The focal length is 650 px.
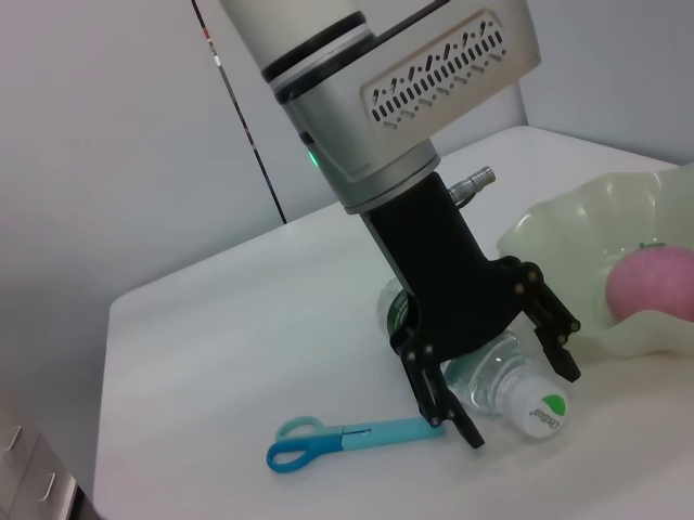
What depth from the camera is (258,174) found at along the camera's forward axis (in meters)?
0.85

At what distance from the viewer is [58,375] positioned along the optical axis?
839mm

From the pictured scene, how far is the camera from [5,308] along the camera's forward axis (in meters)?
0.79

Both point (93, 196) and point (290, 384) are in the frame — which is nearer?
point (290, 384)

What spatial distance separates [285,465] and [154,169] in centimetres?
48.0

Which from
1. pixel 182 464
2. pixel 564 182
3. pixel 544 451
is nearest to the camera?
pixel 544 451

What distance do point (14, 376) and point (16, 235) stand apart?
0.18 m

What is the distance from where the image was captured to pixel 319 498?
0.41 meters

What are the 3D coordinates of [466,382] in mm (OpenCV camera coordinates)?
(71, 77, 415)

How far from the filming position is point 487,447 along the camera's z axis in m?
0.40

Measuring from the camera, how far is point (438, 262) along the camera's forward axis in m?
0.33

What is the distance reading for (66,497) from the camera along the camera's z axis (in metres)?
1.66

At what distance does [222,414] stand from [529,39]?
0.37 m

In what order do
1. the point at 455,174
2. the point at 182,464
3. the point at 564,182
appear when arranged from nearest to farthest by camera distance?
the point at 182,464 → the point at 564,182 → the point at 455,174

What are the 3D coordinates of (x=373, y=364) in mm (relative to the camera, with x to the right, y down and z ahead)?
(15, 82, 519)

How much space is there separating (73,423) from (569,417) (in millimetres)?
690

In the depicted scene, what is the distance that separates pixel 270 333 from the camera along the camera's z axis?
61.7 cm

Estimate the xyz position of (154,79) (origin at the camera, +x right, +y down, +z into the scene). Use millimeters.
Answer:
(-232, -212, 771)

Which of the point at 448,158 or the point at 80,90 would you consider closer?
the point at 80,90

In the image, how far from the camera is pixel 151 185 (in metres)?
0.81

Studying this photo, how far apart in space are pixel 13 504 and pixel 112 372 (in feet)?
3.47

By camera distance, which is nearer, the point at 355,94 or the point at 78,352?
the point at 355,94

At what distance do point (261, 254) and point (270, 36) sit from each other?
1.736ft
